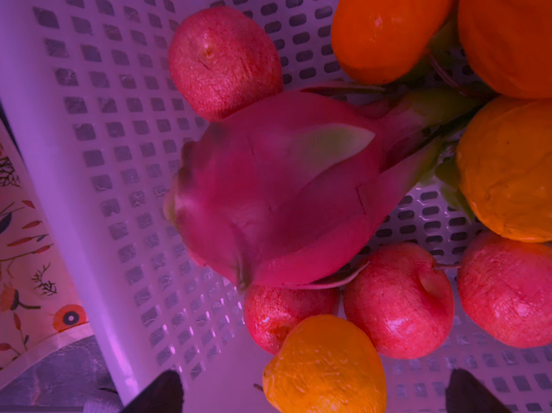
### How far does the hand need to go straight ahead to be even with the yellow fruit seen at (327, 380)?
Something like 27 millimetres.

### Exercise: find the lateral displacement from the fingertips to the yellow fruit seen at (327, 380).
It's 7 millimetres to the right.

